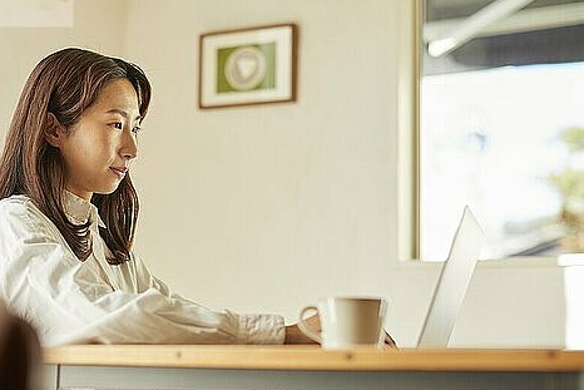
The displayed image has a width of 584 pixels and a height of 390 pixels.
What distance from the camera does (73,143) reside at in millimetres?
2014

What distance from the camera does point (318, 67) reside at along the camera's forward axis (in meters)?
3.88

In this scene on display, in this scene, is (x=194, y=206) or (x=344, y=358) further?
(x=194, y=206)

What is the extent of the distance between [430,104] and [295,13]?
0.56 metres

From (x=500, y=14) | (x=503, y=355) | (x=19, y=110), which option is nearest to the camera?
(x=503, y=355)

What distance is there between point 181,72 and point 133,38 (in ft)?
0.84

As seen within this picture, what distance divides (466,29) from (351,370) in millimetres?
2680

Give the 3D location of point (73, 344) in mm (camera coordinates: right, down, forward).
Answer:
(-267, 182, 1452)

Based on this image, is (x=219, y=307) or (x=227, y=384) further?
(x=219, y=307)

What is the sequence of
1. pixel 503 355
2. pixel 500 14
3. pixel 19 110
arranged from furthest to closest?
pixel 500 14
pixel 19 110
pixel 503 355

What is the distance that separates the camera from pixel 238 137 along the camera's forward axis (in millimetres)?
3970

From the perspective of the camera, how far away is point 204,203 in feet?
13.1

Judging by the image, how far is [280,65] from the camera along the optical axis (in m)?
3.91

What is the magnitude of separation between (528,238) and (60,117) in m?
1.90

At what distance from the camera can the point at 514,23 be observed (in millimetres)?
3691

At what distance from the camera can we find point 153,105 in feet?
13.5

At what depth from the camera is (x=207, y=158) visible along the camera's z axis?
4.01 m

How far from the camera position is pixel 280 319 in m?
1.56

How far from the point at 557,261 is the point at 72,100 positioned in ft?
6.08

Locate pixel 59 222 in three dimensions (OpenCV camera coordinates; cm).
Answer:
(-37, 4, 189)

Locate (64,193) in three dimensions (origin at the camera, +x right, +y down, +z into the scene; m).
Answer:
(-0.38, 0.00, 1.99)

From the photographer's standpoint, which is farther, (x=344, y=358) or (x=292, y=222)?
(x=292, y=222)

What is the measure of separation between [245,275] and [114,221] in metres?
1.69
